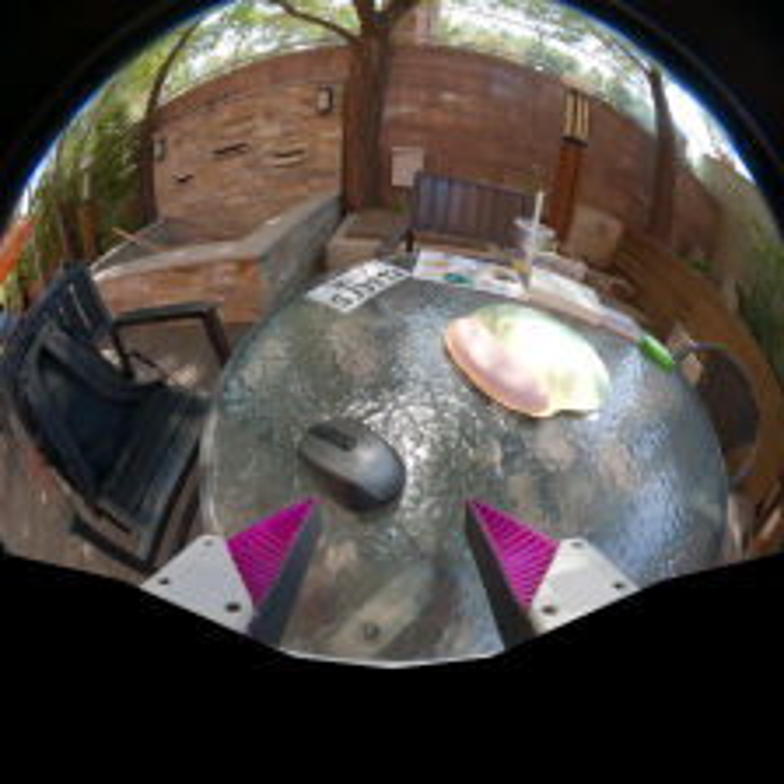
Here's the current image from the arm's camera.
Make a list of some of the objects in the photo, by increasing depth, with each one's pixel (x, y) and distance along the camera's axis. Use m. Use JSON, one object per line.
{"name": "black computer mouse", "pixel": [365, 474], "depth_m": 0.217}
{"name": "iridescent mouse pad", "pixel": [526, 362], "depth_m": 0.357}
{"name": "white book", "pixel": [344, 292], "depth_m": 0.454}
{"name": "white book", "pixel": [547, 288], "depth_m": 0.483}
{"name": "plastic cup with straw", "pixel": [526, 232], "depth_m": 0.519}
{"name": "brown wooden bench", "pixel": [439, 204], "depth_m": 1.062}

